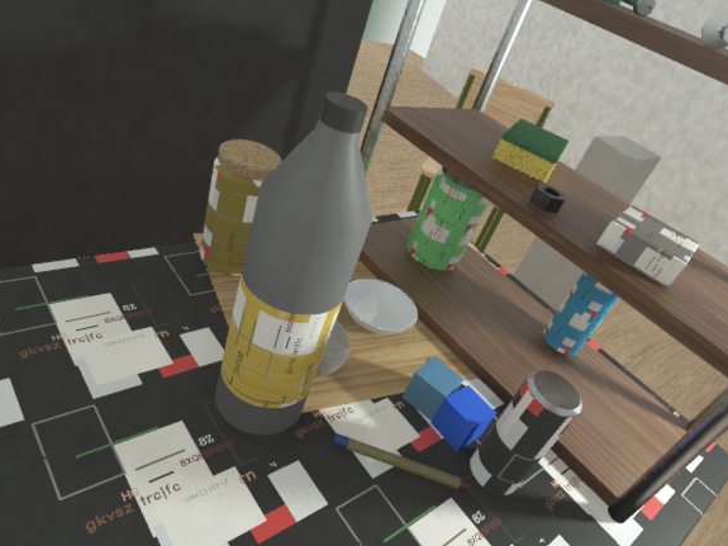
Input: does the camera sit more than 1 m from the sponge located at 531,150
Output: Nope
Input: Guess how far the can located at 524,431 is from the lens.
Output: 0.476 m
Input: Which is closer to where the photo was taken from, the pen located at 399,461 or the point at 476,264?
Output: The pen located at 399,461
